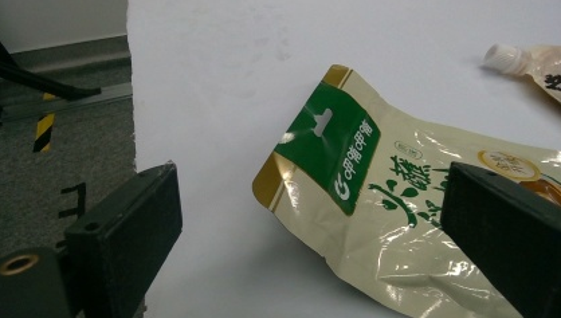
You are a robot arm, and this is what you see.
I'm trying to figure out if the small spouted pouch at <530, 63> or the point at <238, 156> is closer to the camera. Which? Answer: The point at <238, 156>, I think.
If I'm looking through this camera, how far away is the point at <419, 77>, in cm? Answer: That's 23.1 centimeters.
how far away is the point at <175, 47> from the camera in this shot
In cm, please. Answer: I'd say 25.4 centimeters.
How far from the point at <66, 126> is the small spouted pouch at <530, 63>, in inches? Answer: My estimate is 50.5 inches.
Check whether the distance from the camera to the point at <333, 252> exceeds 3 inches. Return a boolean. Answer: true
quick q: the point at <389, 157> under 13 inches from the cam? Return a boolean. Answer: true
